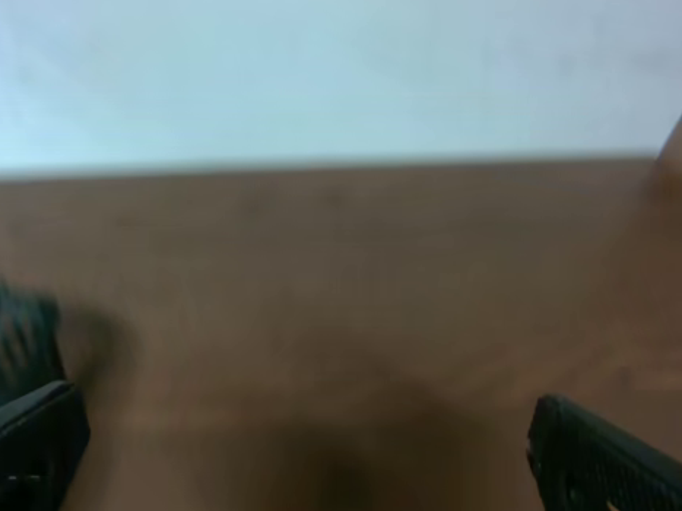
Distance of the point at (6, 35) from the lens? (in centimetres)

42.2 centimetres

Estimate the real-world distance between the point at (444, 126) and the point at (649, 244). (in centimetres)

25.3 centimetres

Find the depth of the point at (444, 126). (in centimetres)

59.2 centimetres

